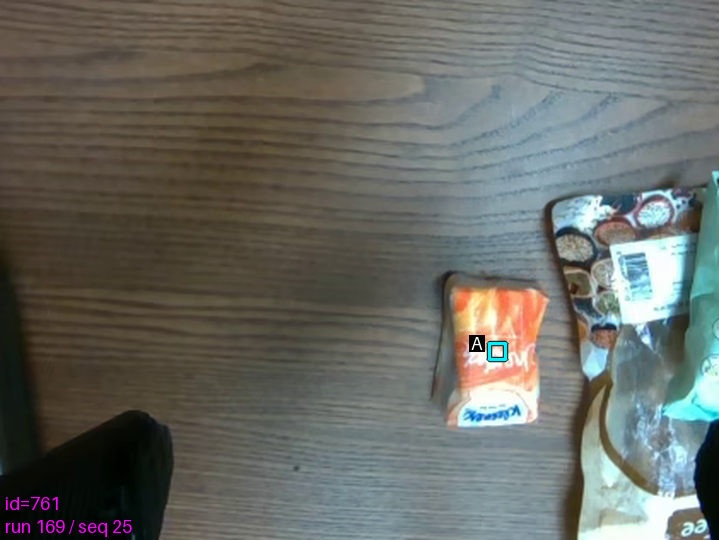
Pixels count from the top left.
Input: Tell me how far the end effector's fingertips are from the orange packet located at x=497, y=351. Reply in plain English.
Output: The Euclidean distance from the gripper fingertips to the orange packet located at x=497, y=351 is 7.2 in.
